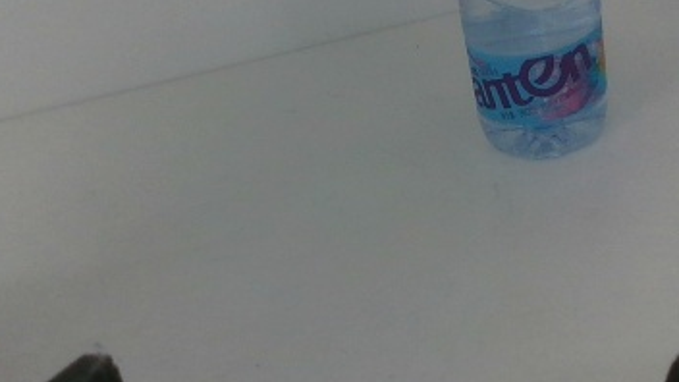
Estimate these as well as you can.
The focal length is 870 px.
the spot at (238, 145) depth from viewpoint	20.7in.
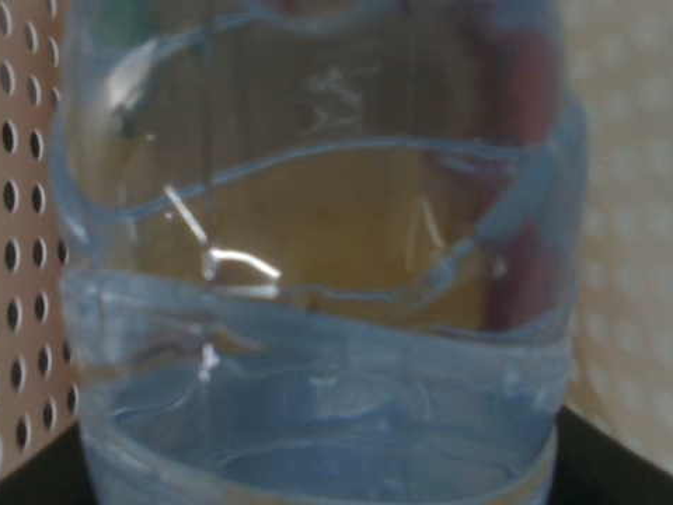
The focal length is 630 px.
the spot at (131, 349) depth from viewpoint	7.4in.
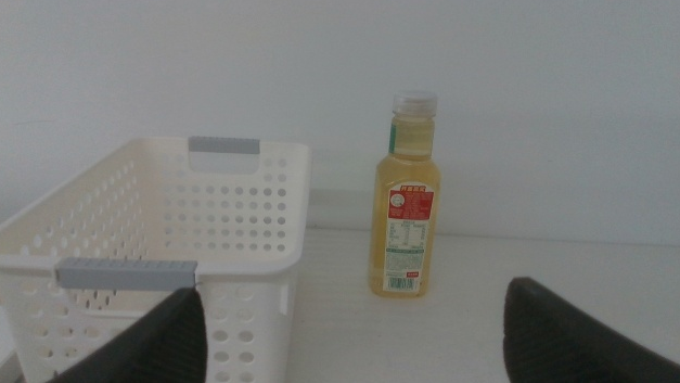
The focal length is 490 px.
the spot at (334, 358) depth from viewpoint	16.2in.
